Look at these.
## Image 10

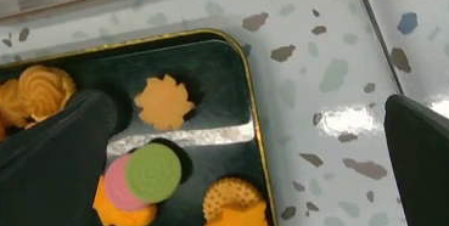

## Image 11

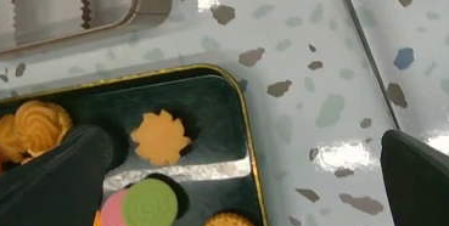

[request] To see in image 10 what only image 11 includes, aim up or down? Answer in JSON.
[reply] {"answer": "up"}
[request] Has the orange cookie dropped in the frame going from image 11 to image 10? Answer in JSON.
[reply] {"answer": "no"}
